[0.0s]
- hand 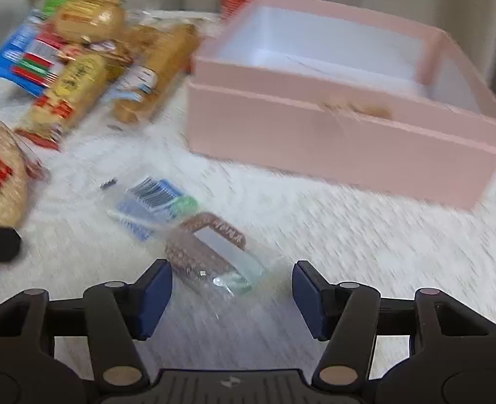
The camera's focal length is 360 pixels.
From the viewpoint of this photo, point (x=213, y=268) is 16.5 cm away.
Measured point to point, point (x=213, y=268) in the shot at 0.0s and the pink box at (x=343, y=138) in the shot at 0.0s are 10.1 cm apart.
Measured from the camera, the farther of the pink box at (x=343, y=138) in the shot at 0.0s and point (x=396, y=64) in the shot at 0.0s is point (x=396, y=64) in the shot at 0.0s.
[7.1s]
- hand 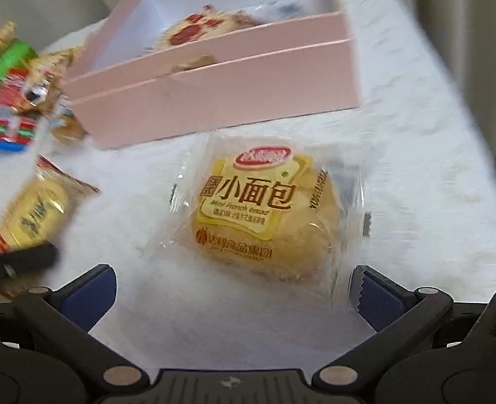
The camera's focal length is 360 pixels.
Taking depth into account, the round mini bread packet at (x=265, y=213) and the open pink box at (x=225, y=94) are 11.6 cm apart.
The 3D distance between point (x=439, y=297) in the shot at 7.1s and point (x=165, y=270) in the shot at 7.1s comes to 13.8 cm.
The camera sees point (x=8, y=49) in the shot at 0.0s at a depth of 26.1 cm.
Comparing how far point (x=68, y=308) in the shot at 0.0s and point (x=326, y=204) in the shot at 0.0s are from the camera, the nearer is point (x=68, y=308) in the shot at 0.0s.
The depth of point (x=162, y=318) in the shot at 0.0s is 15.3 cm.
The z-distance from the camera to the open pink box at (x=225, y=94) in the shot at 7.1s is 22.3 cm.
